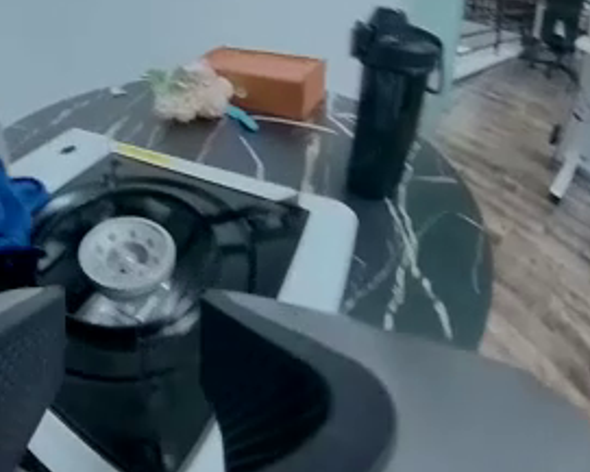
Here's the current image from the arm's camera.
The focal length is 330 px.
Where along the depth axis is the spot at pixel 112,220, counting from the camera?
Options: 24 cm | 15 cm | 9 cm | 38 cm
24 cm
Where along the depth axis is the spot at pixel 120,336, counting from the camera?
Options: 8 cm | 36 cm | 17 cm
17 cm
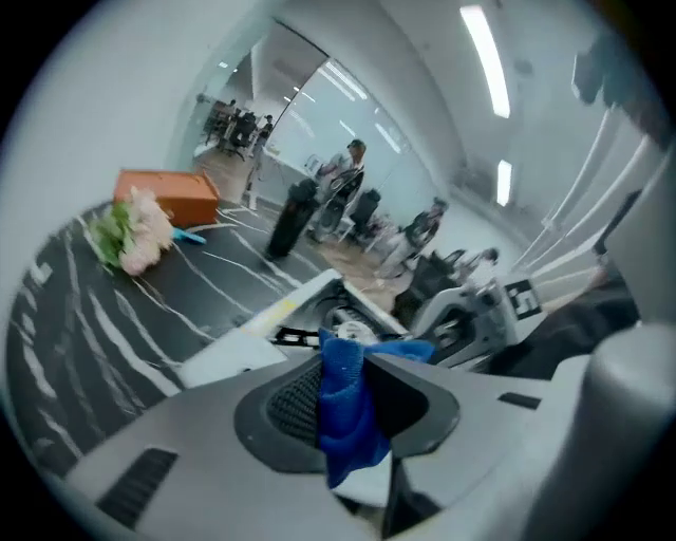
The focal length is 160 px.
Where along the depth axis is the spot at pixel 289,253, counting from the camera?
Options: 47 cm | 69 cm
47 cm
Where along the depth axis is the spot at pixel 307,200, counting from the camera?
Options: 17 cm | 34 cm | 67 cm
34 cm
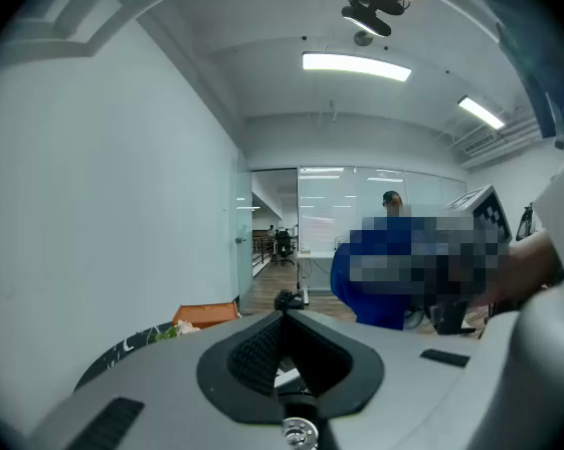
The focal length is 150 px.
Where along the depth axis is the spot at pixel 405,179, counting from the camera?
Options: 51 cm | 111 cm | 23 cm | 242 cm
242 cm
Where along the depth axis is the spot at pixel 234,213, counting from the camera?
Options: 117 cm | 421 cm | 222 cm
222 cm
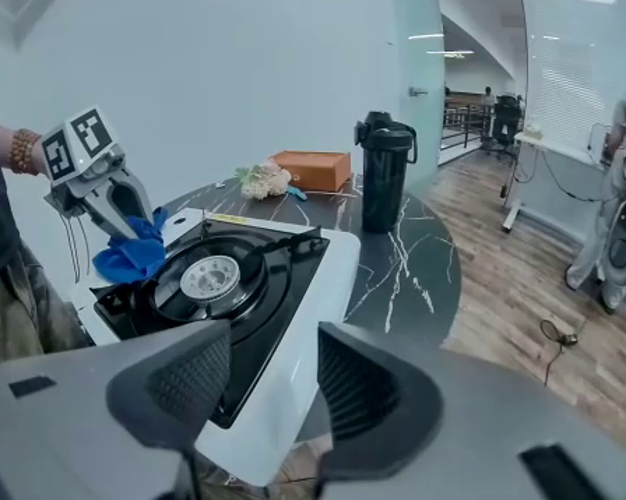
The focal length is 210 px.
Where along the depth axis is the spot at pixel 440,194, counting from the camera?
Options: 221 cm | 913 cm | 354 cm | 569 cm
221 cm
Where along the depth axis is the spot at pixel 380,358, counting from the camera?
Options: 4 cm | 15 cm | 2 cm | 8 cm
8 cm
